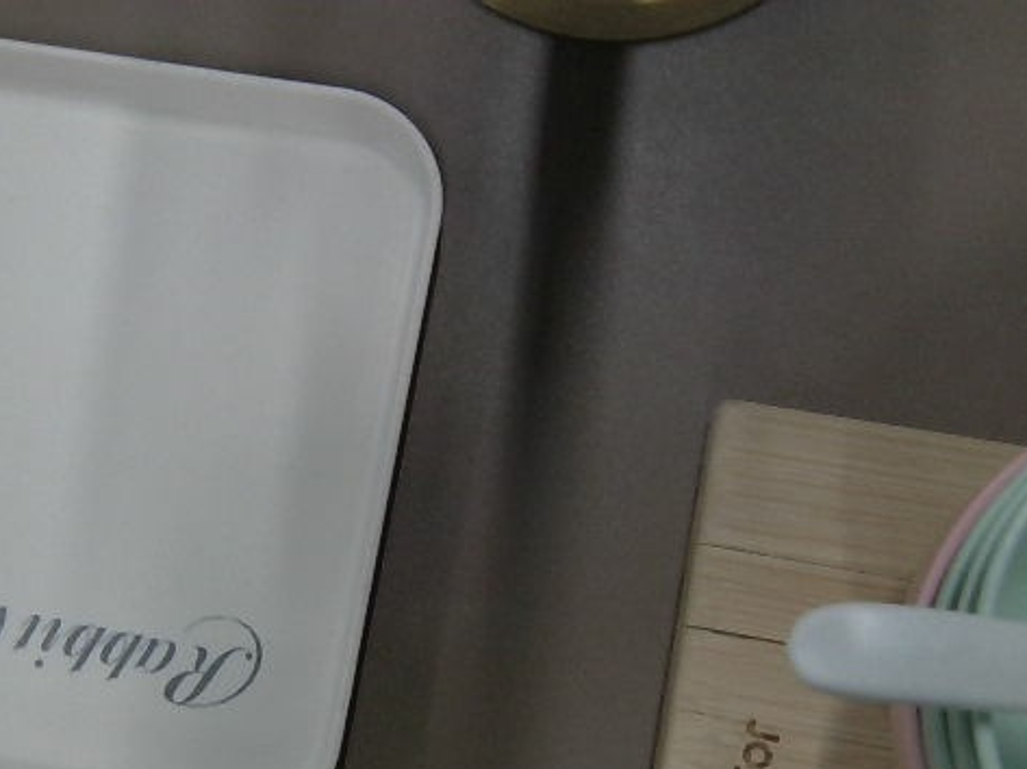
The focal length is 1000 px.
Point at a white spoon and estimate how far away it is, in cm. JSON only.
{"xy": [873, 652], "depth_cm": 16.1}
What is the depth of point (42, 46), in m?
0.316
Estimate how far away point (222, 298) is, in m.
0.303
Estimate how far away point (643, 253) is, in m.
0.294
